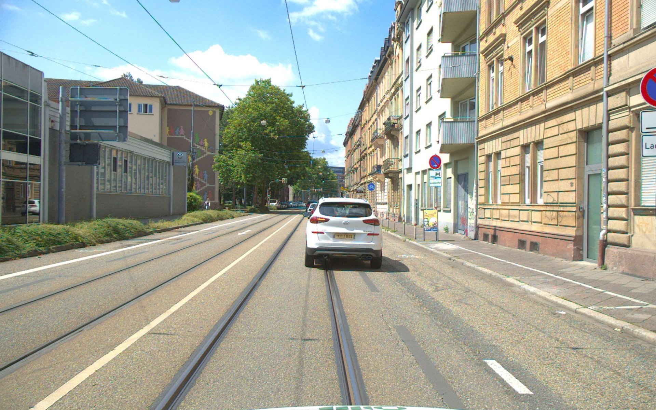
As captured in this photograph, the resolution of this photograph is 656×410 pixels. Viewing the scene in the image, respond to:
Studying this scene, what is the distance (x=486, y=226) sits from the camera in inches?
883

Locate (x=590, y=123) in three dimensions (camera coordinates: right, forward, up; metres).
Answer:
(6.62, 14.21, 1.92)

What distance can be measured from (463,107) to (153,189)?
2727 centimetres

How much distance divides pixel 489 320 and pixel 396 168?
40355mm

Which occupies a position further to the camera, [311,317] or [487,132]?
[487,132]

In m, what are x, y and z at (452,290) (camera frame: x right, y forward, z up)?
(2.17, 10.00, -1.53)

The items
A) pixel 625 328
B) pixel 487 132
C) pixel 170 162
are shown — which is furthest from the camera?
pixel 170 162

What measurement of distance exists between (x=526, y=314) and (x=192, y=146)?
58057 millimetres

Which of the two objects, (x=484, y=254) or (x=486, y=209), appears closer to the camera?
(x=484, y=254)

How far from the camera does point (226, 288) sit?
9587mm

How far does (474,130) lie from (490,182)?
248 centimetres

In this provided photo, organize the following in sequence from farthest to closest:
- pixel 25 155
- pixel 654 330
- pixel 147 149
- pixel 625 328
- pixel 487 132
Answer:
pixel 147 149 > pixel 25 155 > pixel 487 132 > pixel 625 328 > pixel 654 330

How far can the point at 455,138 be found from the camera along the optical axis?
78.8 ft

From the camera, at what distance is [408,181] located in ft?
136

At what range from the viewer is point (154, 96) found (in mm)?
69797

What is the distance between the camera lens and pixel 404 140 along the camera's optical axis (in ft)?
138

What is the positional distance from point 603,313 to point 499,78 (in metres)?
15.3

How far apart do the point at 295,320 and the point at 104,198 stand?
1191 inches

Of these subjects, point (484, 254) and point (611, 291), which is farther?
point (484, 254)

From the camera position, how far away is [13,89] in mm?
25264

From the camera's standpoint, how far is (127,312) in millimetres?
7409

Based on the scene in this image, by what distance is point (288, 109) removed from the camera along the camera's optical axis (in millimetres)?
74337

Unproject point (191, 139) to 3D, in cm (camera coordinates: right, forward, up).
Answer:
(-1968, 7627, 822)
